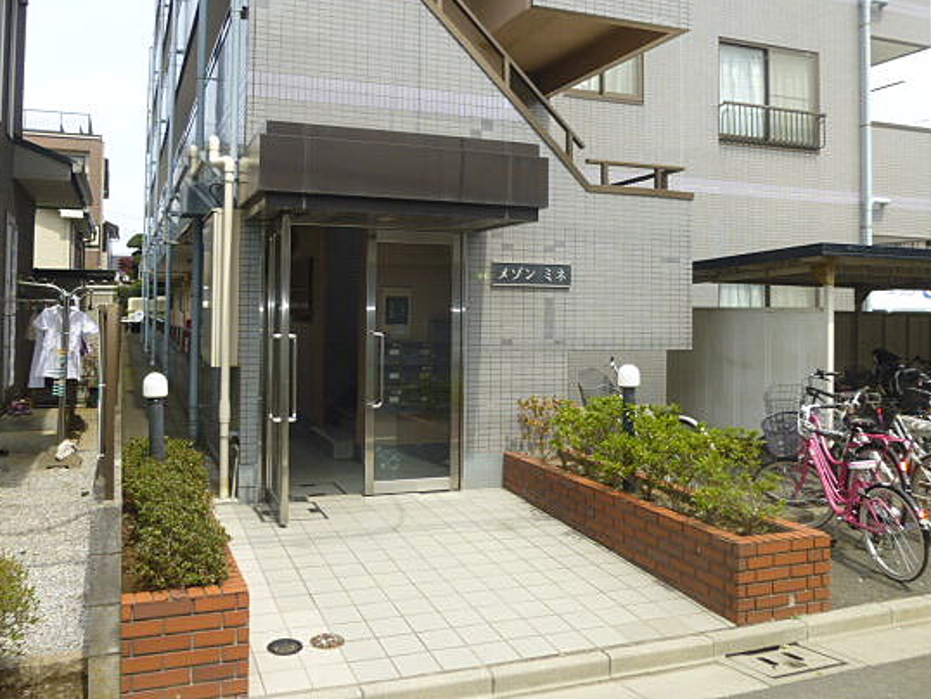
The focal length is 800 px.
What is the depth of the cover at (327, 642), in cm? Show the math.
Opposite edges: (309, 641), (345, 641)
Actual size ≈ 16.6 cm
Size in pixels = 345 - 309 = 36 px
Depth = focal length × actual size / size in pixels = 800 × 16.6 / 36 = 368.9 cm
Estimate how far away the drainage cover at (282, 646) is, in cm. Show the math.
Opposite edges: (266, 646), (302, 646)
Actual size ≈ 16.8 cm
Size in pixels = 302 - 266 = 36 px
Depth = focal length × actual size / size in pixels = 800 × 16.8 / 36 = 373.3 cm
